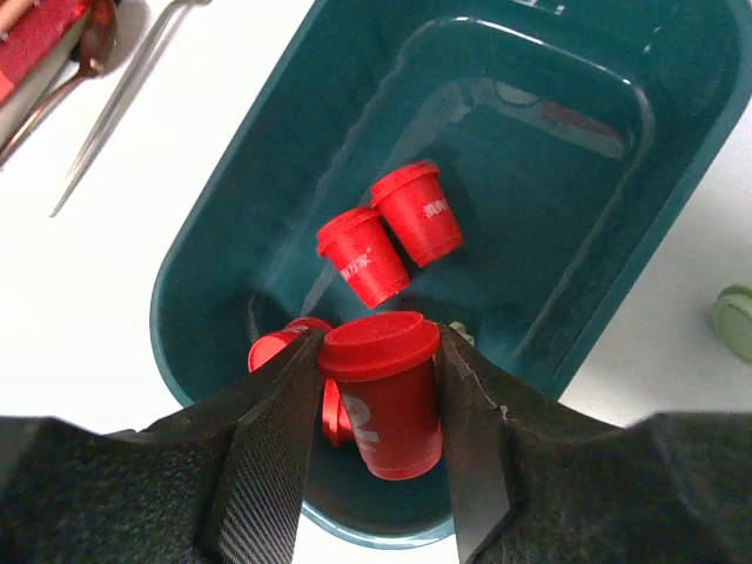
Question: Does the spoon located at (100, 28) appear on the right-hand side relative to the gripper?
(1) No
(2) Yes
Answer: 1

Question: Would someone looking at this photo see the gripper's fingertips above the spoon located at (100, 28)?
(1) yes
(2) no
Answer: 2

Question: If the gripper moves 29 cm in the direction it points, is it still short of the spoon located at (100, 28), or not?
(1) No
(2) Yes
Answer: 1

